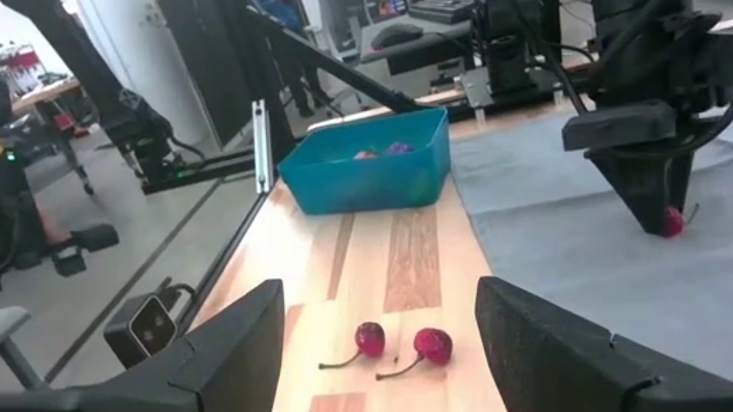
Pixel (500, 62) or pixel (329, 172): which one is nearer the camera? Answer in a sentence. Pretty sure it's pixel (329, 172).
Need depth of pixel (460, 190) from the camera. Tell me briefly. Maybe 19.8in.
what depth is pixel (611, 312) at
Tell me briefly. Approximately 11.9in.
Distance to pixel (96, 363) exceeds distance to pixel (531, 329) by how much? Tell me briefly. Around 63.3in deeper.
In this picture, how far from the camera is pixel (488, 141)? Tell me briefly. Roughly 23.7in from the viewpoint.
